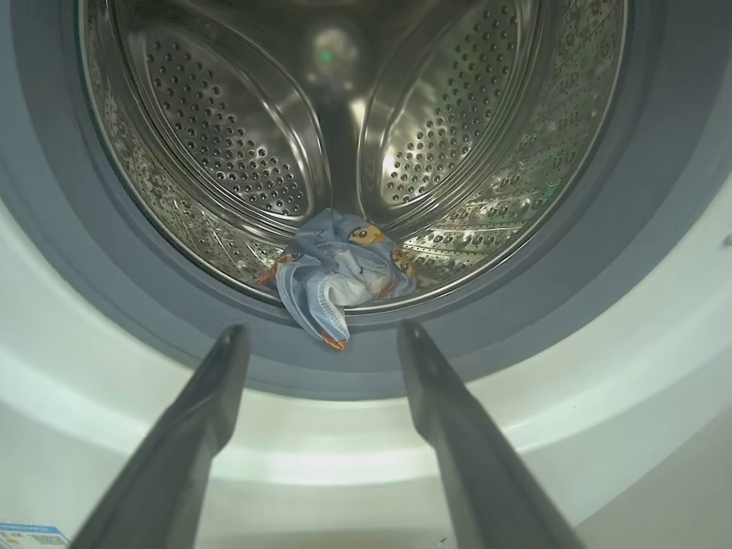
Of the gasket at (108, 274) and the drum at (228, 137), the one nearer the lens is the gasket.
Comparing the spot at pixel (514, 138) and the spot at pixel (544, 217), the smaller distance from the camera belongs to the spot at pixel (544, 217).
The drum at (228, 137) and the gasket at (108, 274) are 37.4 centimeters apart.
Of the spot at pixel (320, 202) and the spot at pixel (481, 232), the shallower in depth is the spot at pixel (481, 232).
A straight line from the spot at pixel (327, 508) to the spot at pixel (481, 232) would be 34.6 centimeters long.
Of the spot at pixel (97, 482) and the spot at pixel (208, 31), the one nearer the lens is the spot at pixel (97, 482).
